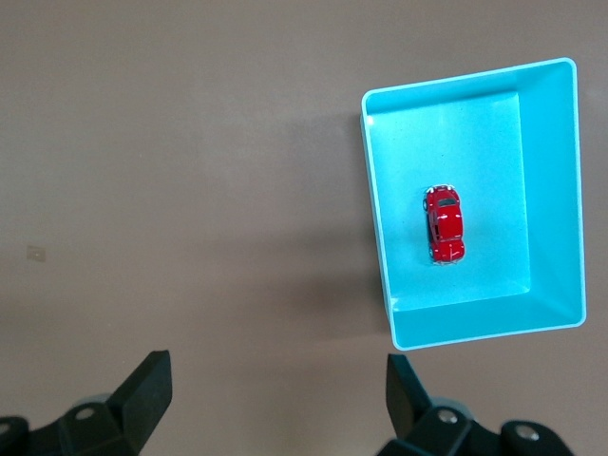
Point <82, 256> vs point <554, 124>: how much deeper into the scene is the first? 4.3 inches.
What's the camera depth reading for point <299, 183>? 21.1 inches.
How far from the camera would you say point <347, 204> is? 21.2 inches.
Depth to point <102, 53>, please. 20.3 inches.
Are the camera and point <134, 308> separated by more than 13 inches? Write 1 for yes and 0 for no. 1
